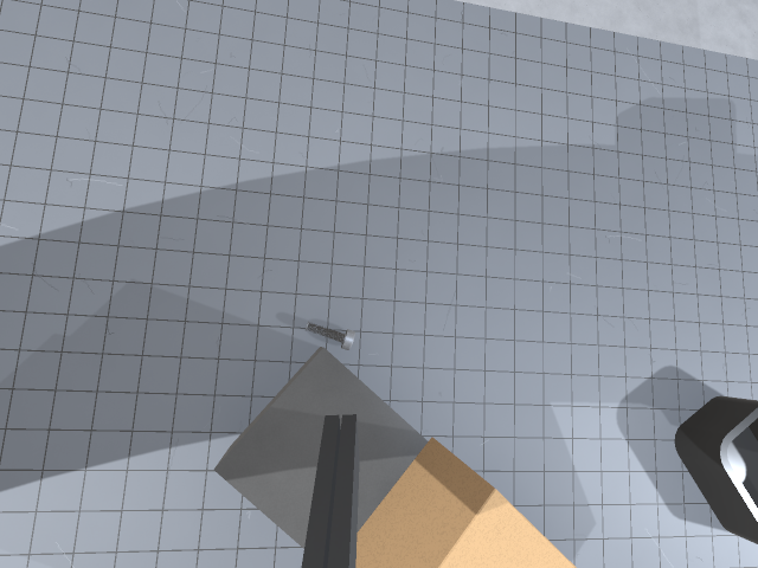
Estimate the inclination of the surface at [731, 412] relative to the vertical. approx. 0 deg
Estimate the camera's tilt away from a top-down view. approx. 13 deg
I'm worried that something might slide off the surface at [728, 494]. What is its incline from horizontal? approx. 90 deg
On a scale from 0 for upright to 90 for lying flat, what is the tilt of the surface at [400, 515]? approx. 27 deg
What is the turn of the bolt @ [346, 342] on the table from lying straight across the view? approx. 18 deg
